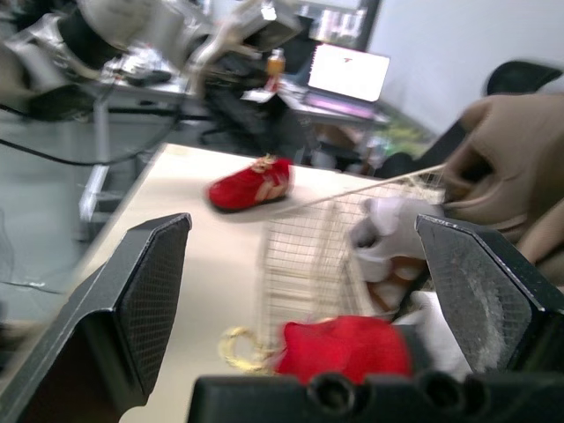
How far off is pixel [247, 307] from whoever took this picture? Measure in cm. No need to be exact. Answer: Approx. 39 centimeters
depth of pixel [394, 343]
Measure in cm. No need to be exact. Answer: Approx. 16 centimeters
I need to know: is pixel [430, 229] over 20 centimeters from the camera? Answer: Nope
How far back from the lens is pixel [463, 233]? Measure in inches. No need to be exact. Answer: Approx. 3 inches
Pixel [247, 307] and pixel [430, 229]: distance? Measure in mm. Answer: Approx. 318 millimeters
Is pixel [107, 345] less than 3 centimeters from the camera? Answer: Nope
